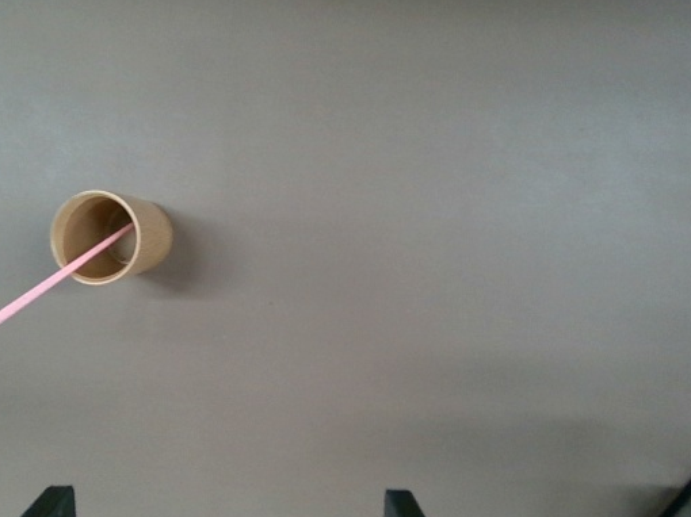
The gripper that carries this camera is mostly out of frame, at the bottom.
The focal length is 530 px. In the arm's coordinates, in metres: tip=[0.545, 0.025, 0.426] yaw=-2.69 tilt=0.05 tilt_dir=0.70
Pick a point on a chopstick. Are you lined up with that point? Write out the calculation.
Chopstick: at (31, 295)
Where the gripper would land: (273, 315)
Gap right in the image ≈ -0.192 m
Gap up in the image ≈ 0.041 m
Image right, in the arm's axes = (cos(yaw), sin(yaw)) = (cos(-2.69), sin(-2.69)) = (-0.900, -0.436)
Image up, in the arm's axes = (-sin(yaw), cos(yaw)) = (0.436, -0.900)
Move = gap right × image right + gap up × image up = -0.192 × (-0.900, -0.436) + 0.041 × (0.436, -0.900) = (0.191, 0.047) m
New position = tip + move = (0.545, 0.025) + (0.191, 0.047) = (0.736, 0.072) m
Distance to move = √(0.191² + 0.047²) = 0.197 m
Lined up (within 0.02 m)? 0.197 ≥ 0.02, so no
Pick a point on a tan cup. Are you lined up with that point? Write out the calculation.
Tan cup: at (153, 236)
Where the gripper would land: (273, 315)
Gap right in the image ≈ -0.112 m
Gap up in the image ≈ 0.089 m
Image right, in the arm's axes = (cos(yaw), sin(yaw)) = (cos(-2.69), sin(-2.69)) = (-0.900, -0.436)
Image up, in the arm's axes = (-sin(yaw), cos(yaw)) = (0.436, -0.900)
Move = gap right × image right + gap up × image up = -0.112 × (-0.900, -0.436) + 0.089 × (0.436, -0.900) = (0.140, -0.031) m
New position = tip + move = (0.545, 0.025) + (0.140, -0.031) = (0.685, -0.006) m
Distance to move = √(0.140² + (-0.031)²) = 0.143 m
Lined up (within 0.02 m)? 0.143 ≥ 0.02, so no
